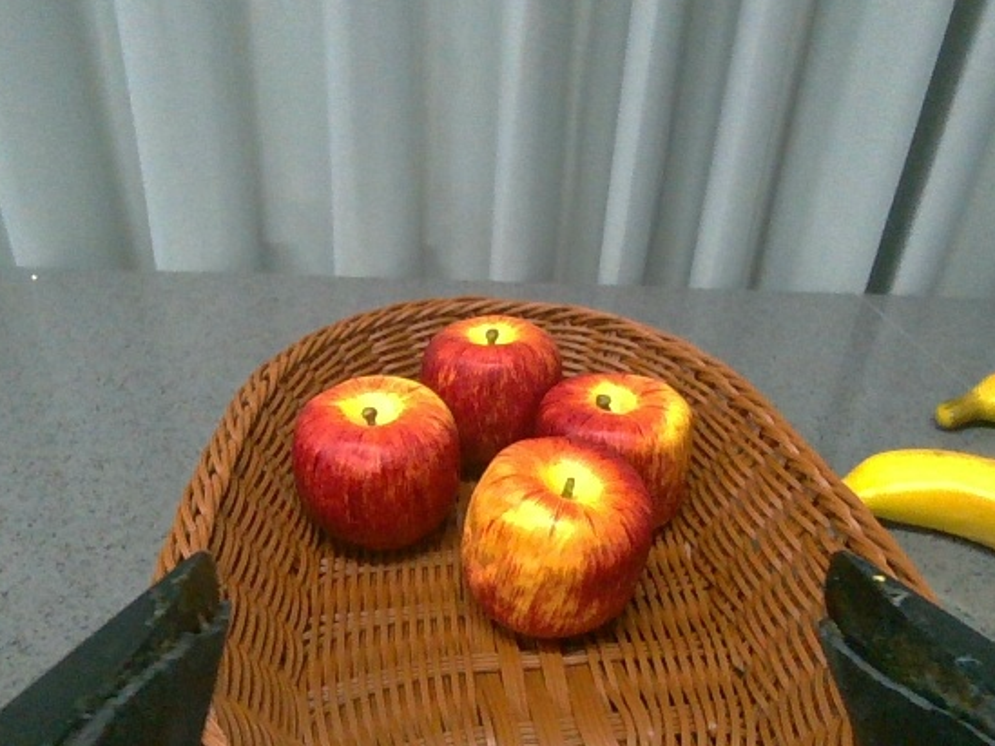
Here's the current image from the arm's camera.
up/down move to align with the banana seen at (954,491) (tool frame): 131 mm down.
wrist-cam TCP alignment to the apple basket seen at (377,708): 31 mm left, 141 mm down.
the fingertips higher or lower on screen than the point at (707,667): Higher.
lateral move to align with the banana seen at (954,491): 230 mm right.
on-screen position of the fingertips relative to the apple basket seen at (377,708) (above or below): Above.
